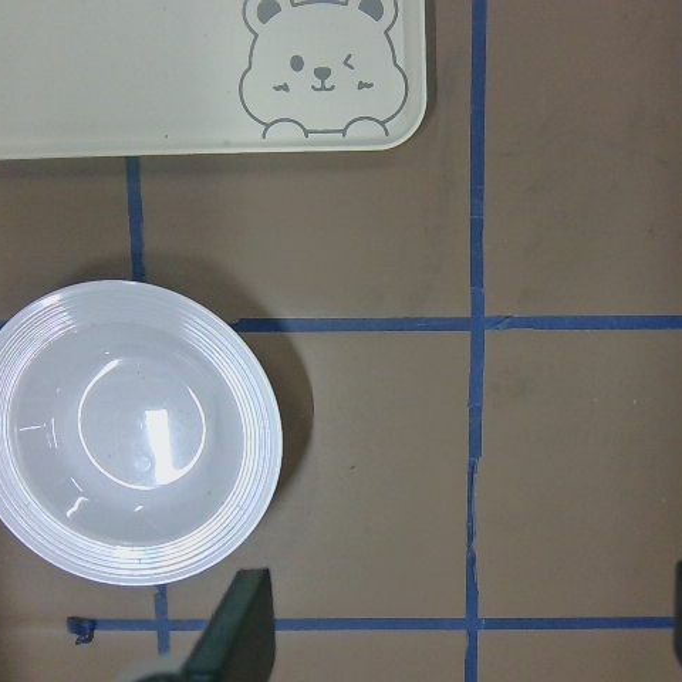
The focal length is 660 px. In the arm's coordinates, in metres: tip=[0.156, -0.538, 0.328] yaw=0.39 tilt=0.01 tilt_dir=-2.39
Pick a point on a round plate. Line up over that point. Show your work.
Round plate: pixel (125, 429)
Where the gripper would land: (442, 376)
Offset right in the picture ~ -0.237 m
Offset up in the picture ~ -0.035 m
Picture right, in the arm's axes = (cos(yaw), sin(yaw)) = (cos(0.39), sin(0.39)) = (0.925, 0.380)
Picture up, in the arm's axes = (-sin(yaw), cos(yaw)) = (-0.380, 0.925)
Move = offset right * picture right + offset up * picture up = -0.237 * (0.925, 0.380) + (-0.035) * (-0.380, 0.925) = (-0.206, -0.122) m
Target = tip + move = (0.156, -0.538) + (-0.206, -0.122) = (-0.050, -0.660) m
Length of the move = sqrt((-0.206)**2 + (-0.122)**2) = 0.239 m
Lined up before moving (within 0.02 m)? 0.239 >= 0.02, so no
